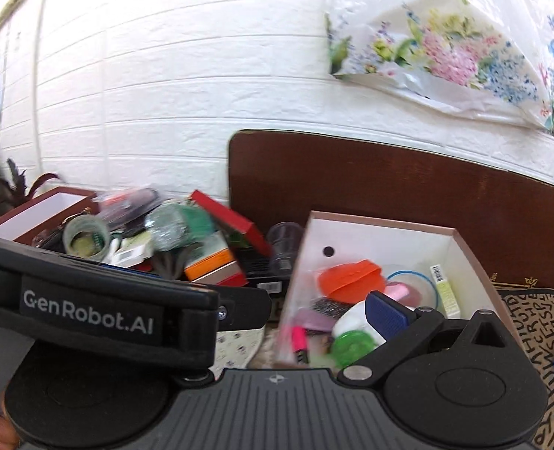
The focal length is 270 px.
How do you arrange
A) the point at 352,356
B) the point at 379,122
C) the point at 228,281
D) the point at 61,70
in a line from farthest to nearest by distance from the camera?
the point at 61,70 → the point at 379,122 → the point at 228,281 → the point at 352,356

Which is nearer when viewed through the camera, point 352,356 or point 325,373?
point 325,373

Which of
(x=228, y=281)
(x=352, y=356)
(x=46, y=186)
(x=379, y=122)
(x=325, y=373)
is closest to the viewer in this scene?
(x=325, y=373)

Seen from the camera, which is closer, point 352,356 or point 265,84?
point 352,356

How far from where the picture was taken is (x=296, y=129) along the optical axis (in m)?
0.450

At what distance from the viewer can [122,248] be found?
1.243 ft

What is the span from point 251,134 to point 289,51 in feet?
0.525

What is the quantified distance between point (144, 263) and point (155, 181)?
0.764 feet

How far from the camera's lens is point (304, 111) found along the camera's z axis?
1.425 feet

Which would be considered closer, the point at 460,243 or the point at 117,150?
the point at 460,243

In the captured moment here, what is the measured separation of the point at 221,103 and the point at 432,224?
43.1 cm

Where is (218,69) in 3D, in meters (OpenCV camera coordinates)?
(-0.104, -0.275, 0.429)

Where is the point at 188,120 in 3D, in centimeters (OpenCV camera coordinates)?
(-16.7, -19.7, 48.0)

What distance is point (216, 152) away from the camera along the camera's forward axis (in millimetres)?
496

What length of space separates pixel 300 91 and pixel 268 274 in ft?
0.991

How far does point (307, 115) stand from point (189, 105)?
0.725ft

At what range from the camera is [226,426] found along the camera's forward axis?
41mm

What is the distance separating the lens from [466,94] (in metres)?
0.324

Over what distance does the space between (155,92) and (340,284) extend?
0.486 m

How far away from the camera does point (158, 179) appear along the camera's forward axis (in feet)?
1.787

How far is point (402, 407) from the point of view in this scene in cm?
4.3

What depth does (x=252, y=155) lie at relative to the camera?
0.469 meters

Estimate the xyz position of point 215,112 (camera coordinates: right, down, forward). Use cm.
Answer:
(-11.1, -20.3, 46.4)
